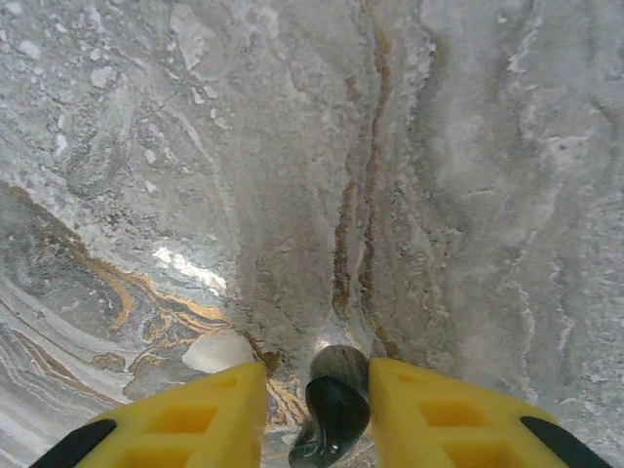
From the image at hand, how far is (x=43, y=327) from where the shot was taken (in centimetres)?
10.3

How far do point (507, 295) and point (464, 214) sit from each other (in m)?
0.021

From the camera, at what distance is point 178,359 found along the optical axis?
0.101 meters

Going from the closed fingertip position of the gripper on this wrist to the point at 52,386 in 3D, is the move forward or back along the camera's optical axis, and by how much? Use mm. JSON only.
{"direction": "forward", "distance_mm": 17}

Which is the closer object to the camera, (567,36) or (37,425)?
(567,36)

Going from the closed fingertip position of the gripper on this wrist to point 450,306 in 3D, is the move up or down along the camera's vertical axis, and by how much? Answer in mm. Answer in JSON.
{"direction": "up", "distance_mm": 19}

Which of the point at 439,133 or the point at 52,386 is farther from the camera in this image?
the point at 52,386

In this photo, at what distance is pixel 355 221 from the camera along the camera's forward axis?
82 millimetres

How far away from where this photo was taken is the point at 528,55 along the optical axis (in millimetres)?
67

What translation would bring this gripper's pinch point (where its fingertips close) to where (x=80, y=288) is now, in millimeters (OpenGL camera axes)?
(-61, 22, -4)

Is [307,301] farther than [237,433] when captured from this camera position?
Yes

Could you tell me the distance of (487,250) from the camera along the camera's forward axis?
0.080 meters

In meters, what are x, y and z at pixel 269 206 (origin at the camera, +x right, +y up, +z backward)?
(-0.010, 0.006, -0.083)

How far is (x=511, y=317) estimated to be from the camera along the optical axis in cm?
8.5

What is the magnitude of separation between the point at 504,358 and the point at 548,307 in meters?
0.016

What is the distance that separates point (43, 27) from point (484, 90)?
0.288 feet

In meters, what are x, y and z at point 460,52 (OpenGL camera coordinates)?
(0.027, 0.033, -0.068)

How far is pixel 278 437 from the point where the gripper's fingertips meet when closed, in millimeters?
27

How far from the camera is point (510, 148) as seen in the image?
7.3 cm

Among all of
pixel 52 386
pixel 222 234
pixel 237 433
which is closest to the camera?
pixel 237 433

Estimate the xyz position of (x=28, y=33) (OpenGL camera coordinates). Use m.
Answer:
(-0.058, 0.041, -0.077)

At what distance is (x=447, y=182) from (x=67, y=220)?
0.088 m

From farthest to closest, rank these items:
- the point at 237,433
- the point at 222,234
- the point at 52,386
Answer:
the point at 52,386 → the point at 222,234 → the point at 237,433

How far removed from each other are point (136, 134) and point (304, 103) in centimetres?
3.7

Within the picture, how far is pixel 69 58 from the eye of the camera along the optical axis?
0.255 ft

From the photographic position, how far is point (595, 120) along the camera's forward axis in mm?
69

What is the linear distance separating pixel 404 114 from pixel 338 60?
0.016 metres
